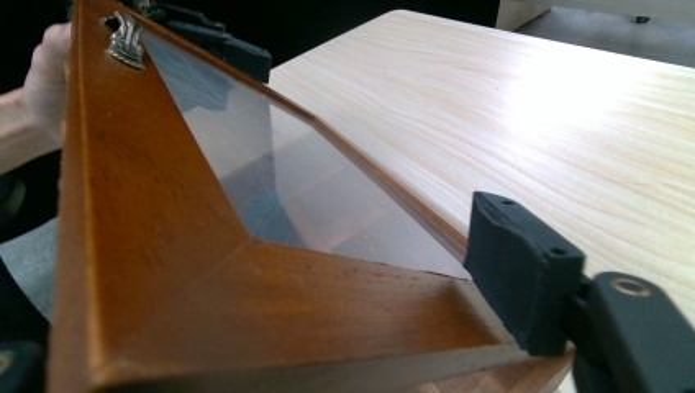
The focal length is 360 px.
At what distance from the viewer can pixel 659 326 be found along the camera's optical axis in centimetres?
5.7

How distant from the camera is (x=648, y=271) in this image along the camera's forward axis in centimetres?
23.0

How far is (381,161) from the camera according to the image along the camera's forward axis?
365mm

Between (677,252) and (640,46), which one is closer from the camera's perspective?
(677,252)

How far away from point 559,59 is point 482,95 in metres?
0.12

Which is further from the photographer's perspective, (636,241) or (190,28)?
(190,28)

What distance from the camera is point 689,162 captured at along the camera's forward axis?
28.2 centimetres

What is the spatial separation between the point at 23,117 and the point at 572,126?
499 millimetres

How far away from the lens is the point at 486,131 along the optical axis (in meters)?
0.36

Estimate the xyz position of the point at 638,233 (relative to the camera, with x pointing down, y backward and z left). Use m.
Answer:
(0.026, -0.249, -0.206)

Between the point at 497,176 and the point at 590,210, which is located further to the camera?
the point at 497,176

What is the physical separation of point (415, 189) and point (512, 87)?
19.2 centimetres

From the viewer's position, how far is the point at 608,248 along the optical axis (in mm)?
246

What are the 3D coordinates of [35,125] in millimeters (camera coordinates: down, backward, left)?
(-62, -311, 274)

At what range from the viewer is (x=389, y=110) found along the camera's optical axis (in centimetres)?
42.8

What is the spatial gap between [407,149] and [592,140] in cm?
16.8

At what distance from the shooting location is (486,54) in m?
0.47

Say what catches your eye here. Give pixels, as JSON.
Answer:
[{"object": "metal clasp", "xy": [125, 40]}]
